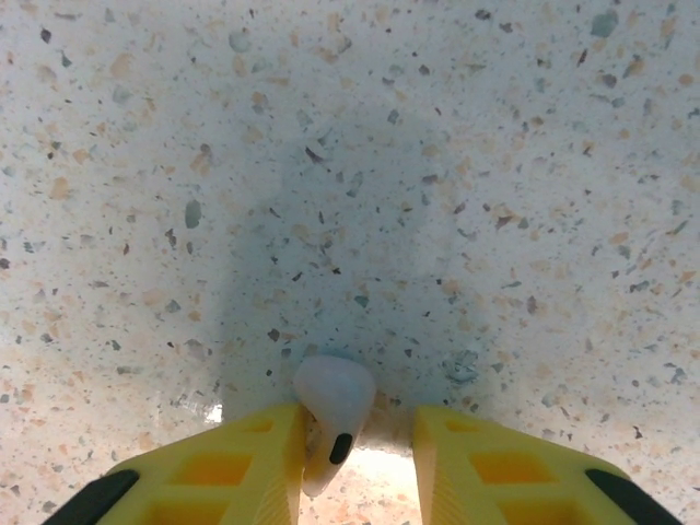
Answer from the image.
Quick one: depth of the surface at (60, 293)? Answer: In this image, the depth of the surface at (60, 293) is roughly 8.9 centimeters.
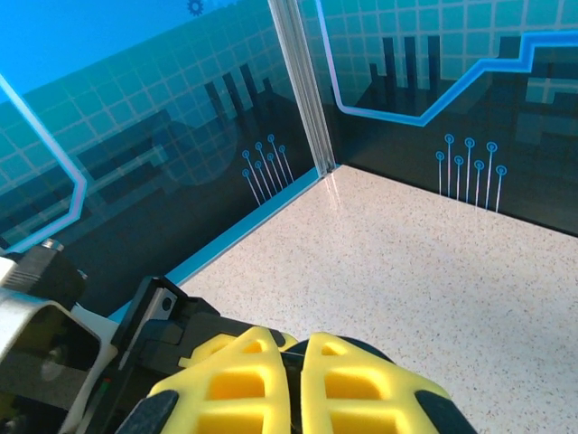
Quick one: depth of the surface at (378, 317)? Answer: In this image, the depth of the surface at (378, 317) is roughly 53.0 centimeters.
